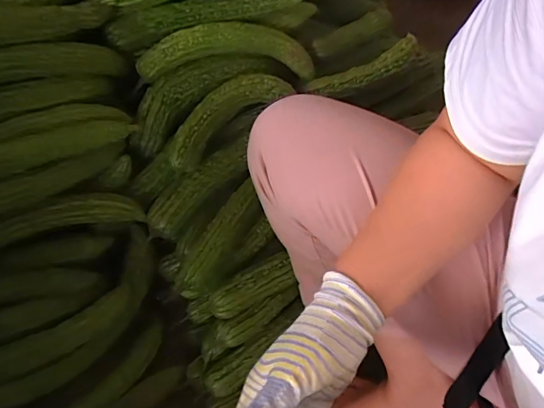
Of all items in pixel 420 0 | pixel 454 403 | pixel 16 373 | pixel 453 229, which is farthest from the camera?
pixel 420 0

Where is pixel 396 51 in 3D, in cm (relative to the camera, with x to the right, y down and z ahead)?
(18.7, -23.0, 66.1)

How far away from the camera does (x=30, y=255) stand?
576mm

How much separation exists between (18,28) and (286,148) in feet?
1.102

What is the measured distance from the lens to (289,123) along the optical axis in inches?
18.79

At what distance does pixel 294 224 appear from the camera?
462 millimetres

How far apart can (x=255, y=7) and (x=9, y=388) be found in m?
0.575

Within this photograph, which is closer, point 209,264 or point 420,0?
point 209,264

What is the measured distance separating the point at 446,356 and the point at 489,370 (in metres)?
0.062

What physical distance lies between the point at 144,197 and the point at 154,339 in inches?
7.82

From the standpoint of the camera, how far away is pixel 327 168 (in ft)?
1.448

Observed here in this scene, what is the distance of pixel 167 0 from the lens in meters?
0.607

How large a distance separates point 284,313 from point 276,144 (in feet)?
0.828

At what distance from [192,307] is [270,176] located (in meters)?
0.250

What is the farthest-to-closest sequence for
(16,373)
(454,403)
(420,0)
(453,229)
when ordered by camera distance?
(420,0)
(16,373)
(454,403)
(453,229)

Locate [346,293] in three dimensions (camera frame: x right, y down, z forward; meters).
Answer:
(0.055, 0.065, 0.319)

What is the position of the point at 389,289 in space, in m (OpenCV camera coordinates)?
(0.090, 0.066, 0.336)

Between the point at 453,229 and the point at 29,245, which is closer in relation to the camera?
the point at 453,229

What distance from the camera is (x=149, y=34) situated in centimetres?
60.3

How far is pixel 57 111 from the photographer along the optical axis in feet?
1.823

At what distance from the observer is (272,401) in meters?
0.275

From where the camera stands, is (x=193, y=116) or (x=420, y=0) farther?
(x=420, y=0)

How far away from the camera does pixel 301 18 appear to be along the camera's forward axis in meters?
0.651
